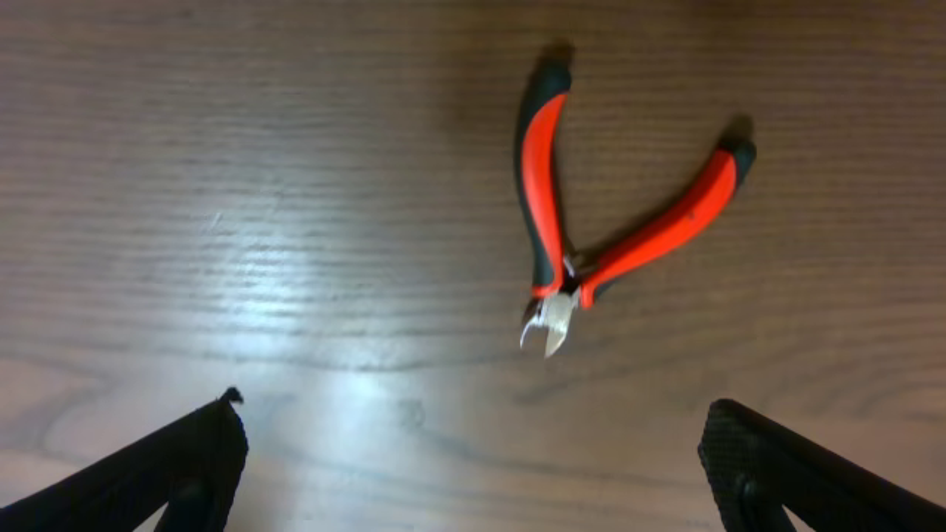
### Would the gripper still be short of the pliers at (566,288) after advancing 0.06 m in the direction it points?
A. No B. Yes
B

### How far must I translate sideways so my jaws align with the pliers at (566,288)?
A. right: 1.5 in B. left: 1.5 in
A

